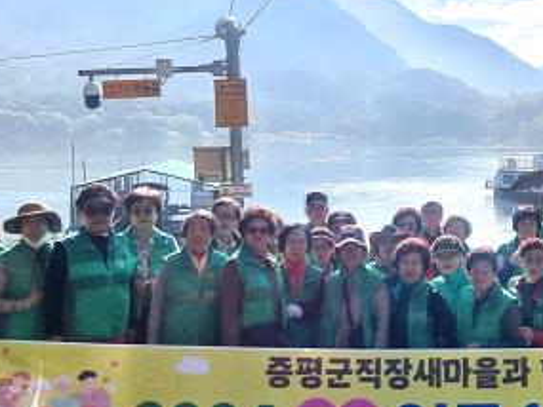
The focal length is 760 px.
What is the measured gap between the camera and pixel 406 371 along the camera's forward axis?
4.37 meters

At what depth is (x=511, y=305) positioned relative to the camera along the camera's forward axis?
451 centimetres

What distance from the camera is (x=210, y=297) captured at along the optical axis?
489 centimetres

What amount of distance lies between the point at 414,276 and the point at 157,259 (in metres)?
1.99

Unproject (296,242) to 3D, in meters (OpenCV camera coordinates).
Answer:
(0.20, 0.25, 5.04)

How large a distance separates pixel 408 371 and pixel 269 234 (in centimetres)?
125

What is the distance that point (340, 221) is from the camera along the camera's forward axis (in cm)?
678

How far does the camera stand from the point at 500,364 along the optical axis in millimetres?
4282

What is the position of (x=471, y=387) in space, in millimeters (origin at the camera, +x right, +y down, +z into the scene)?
(1173, 1065, 4271)

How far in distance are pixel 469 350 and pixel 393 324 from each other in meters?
0.56

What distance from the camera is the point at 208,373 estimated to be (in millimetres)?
4540

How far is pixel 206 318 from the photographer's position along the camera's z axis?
4.88m

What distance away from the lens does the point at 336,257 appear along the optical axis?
17.0ft

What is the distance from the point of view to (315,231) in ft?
18.3

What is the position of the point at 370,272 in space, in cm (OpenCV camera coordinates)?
(67, 45, 492)
